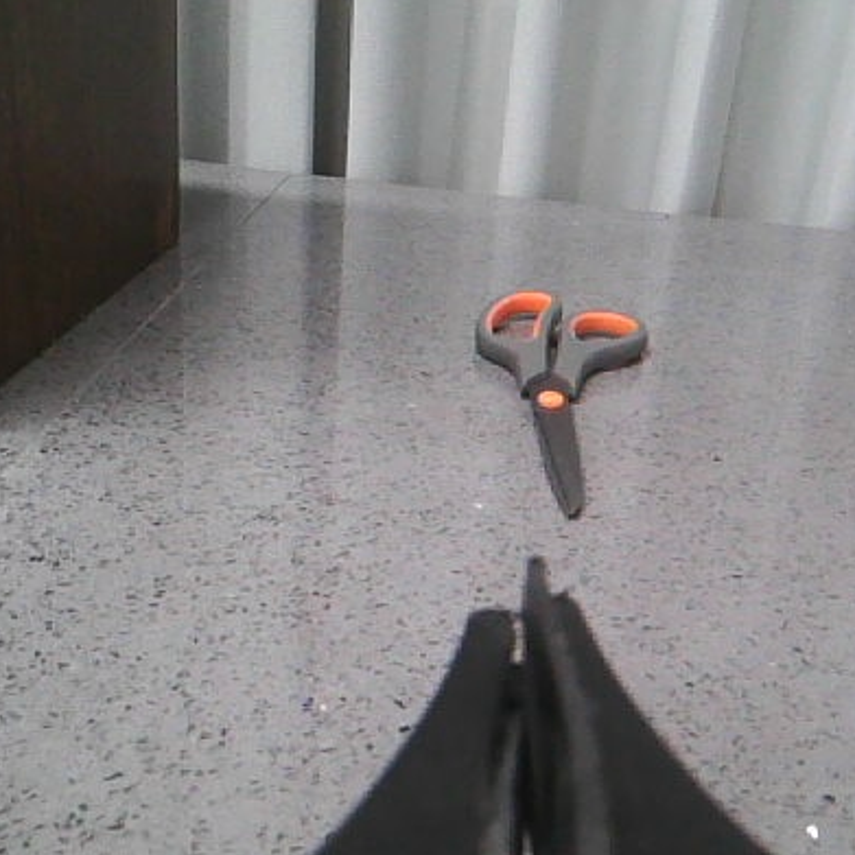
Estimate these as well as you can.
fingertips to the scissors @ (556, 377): 33 centimeters
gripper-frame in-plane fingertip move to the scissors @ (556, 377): right: 1 centimeter and down: 8 centimeters
